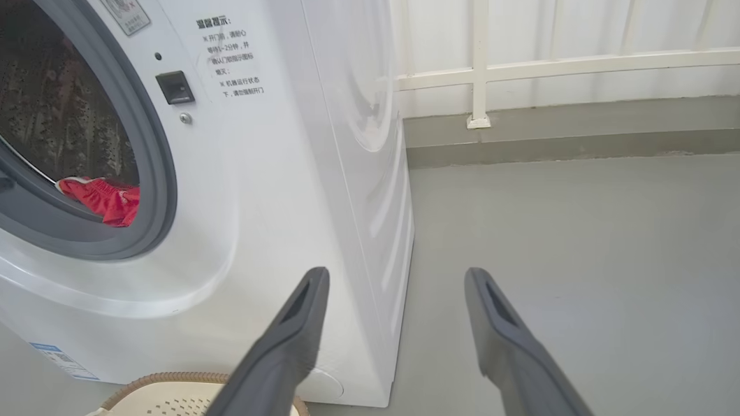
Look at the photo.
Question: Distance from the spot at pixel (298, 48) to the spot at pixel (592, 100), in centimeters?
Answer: 111.1cm

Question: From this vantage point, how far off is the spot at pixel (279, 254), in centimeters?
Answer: 30.0cm

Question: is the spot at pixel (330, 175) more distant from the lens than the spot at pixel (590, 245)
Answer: No

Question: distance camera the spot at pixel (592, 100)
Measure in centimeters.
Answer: 102.8cm

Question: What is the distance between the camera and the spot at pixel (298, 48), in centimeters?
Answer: 22.2cm

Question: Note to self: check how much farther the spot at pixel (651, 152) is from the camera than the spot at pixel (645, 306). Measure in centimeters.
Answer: 34.5cm

